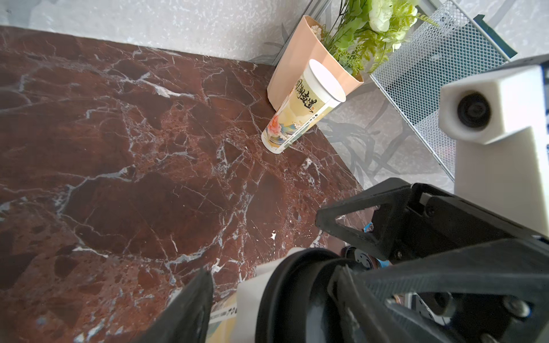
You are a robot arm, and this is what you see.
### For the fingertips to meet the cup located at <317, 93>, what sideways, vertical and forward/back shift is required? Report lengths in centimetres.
Shift 7.3cm right, 5.1cm up and 27.4cm forward.

